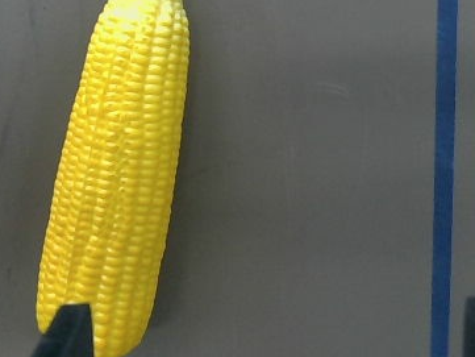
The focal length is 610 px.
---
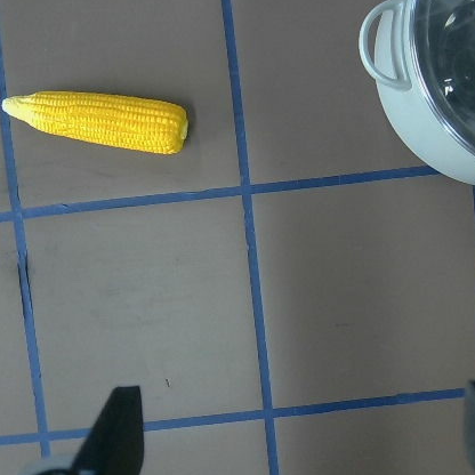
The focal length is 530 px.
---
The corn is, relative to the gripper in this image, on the left.
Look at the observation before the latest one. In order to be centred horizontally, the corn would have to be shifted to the right.
